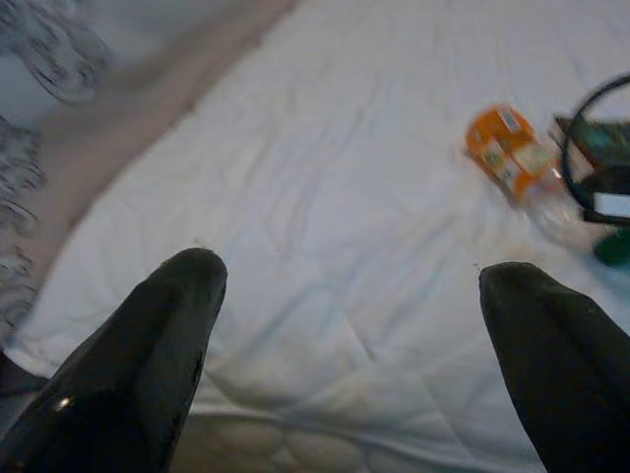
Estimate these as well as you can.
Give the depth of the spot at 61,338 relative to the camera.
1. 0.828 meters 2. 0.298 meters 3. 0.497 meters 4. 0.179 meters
2
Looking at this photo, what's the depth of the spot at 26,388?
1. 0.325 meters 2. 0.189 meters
1
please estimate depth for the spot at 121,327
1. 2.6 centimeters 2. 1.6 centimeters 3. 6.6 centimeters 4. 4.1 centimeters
3
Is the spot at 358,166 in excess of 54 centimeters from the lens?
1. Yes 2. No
2
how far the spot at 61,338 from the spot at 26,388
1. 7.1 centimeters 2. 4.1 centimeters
1
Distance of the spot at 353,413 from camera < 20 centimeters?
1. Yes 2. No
2
